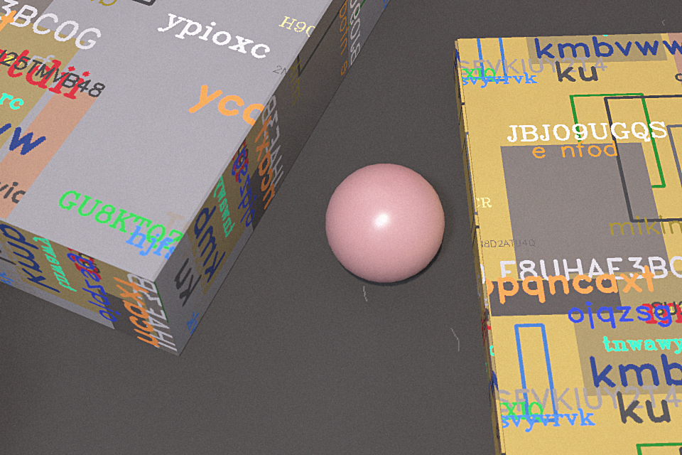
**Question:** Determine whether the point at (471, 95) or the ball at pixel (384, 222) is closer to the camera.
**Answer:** Pretty sure it's the ball at pixel (384, 222).

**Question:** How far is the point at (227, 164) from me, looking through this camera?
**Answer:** It's about 31.6 cm away.

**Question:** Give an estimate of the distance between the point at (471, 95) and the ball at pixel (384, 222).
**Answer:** I get 8.2 cm.

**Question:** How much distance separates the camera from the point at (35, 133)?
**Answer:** Close to 32.3 cm.

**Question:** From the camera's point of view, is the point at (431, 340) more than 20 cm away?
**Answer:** yes

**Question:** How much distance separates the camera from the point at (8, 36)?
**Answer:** It's about 34.7 cm away.

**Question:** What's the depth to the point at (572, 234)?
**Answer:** Roughly 34.3 cm from the viewpoint.

